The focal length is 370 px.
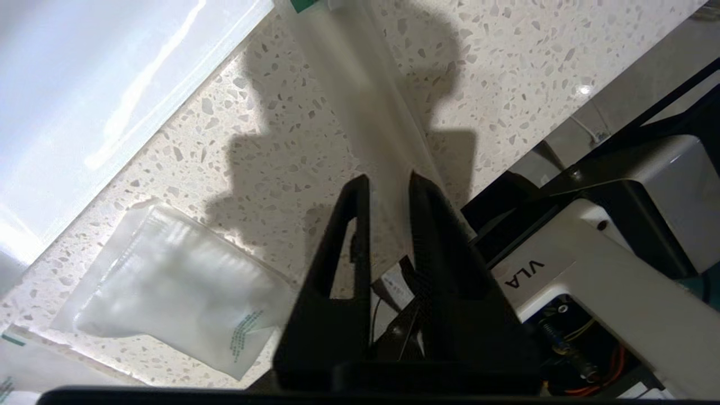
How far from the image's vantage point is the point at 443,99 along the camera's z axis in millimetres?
167

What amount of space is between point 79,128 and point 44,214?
0.243 ft

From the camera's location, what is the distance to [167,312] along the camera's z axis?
0.534 feet

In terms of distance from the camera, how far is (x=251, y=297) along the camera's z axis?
178mm

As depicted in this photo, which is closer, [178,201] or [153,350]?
[178,201]

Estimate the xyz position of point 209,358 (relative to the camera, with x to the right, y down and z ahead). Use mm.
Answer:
(-70, 70, 167)

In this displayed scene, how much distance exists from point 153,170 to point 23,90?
181 millimetres

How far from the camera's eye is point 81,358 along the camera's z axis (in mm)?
187

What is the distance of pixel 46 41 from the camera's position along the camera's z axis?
0.794 feet

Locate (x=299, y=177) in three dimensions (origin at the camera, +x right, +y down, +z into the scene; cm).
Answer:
(-2.9, -1.3, 17.0)

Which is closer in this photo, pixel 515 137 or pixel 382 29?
pixel 382 29

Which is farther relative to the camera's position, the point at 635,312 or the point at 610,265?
the point at 610,265

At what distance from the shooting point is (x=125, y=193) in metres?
0.16

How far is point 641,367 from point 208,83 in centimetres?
40.8

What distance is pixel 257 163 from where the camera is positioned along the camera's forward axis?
0.16 meters

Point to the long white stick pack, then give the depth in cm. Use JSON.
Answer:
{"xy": [360, 84], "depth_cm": 15.0}

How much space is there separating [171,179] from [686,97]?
0.37 meters

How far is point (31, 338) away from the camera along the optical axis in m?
0.18
